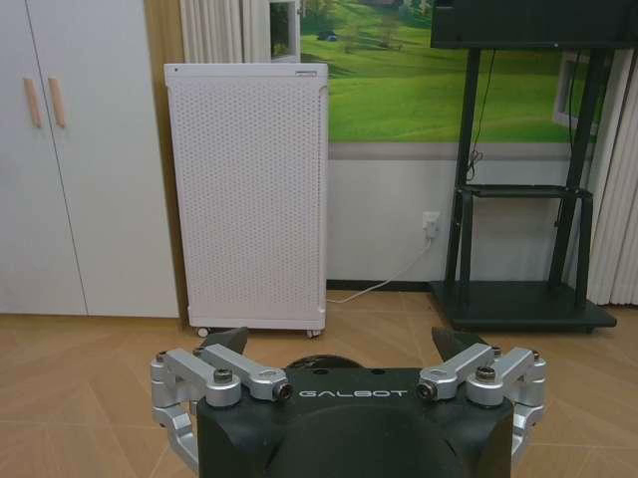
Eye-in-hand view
1. Which one is farther, camera-wise: the spot at pixel <173, 290> or the spot at pixel <291, 133>?
the spot at pixel <173, 290>
2. Between the spot at pixel <32, 68> and the spot at pixel <248, 27>, which is at greater depth?
the spot at pixel <248, 27>
3. How distant is the spot at pixel <32, 68> from the spot at pixel <116, 154>? A rough figure will do.
roughly 38 cm
4. Let me check the distance from the spot at pixel <210, 122> to the spot at pixel <478, 34>. A rough figure will do.
roughly 106 cm
5. At what distance from the camera does the spot at pixel <116, 154> appear? A rough figure will do.
roughly 144 cm
